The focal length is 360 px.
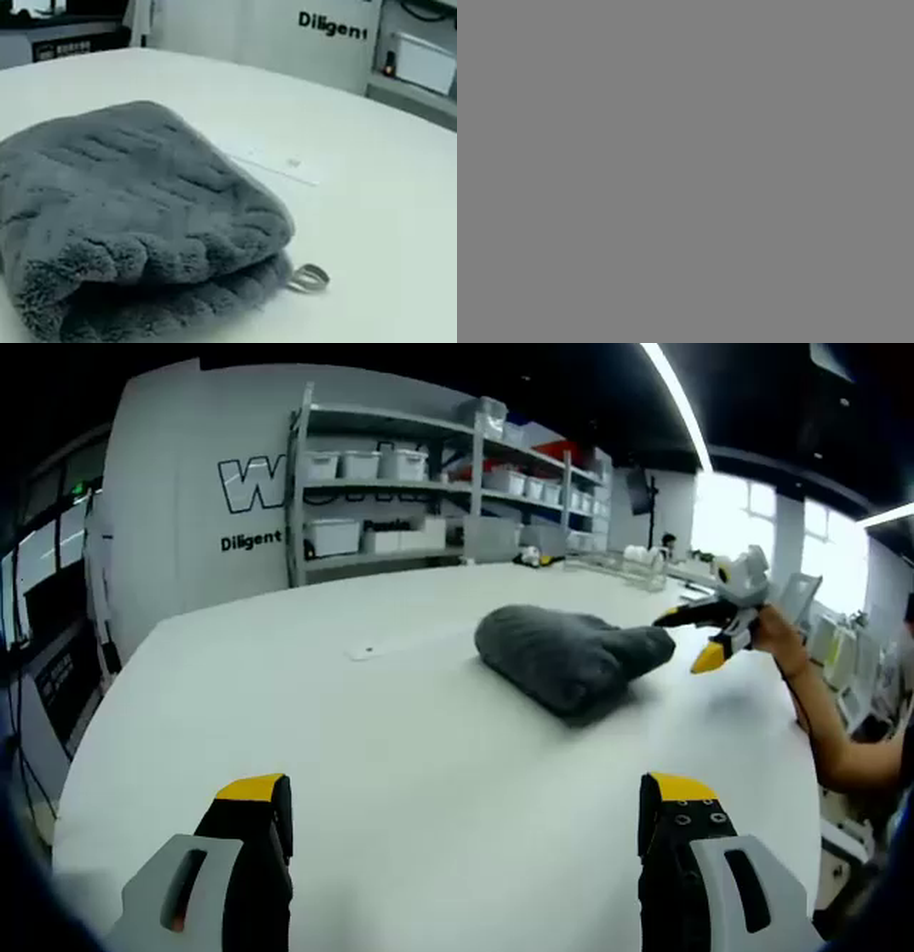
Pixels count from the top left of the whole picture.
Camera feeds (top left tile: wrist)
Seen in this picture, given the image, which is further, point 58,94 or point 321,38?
point 321,38

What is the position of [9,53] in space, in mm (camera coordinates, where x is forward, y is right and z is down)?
(1985, -1419, -835)

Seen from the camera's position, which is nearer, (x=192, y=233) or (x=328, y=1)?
(x=192, y=233)

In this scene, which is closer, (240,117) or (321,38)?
(240,117)

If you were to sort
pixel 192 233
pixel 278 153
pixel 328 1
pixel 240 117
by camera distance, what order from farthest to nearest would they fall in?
pixel 328 1 > pixel 240 117 > pixel 278 153 > pixel 192 233

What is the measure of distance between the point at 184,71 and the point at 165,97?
25.5 centimetres

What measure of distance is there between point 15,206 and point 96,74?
25.62 inches

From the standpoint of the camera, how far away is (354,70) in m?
2.40

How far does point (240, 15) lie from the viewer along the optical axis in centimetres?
252.8

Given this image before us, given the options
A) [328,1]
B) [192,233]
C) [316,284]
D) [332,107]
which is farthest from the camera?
[328,1]

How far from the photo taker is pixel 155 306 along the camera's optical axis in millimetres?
143

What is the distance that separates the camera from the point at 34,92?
55.0 cm

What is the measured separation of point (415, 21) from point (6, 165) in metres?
2.63

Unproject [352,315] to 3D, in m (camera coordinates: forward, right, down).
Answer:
(0.211, 0.085, 0.090)

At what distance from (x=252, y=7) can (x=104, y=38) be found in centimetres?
111.8

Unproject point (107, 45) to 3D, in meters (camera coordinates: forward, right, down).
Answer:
(2.445, -0.855, -0.960)

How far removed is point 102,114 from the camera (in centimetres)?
23.9

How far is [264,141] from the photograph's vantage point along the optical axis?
462 millimetres

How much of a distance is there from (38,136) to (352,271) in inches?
9.47

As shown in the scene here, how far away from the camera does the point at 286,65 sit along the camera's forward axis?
8.482ft

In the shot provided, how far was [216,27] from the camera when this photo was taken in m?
2.60

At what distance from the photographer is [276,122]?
0.54m

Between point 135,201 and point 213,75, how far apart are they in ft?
2.26
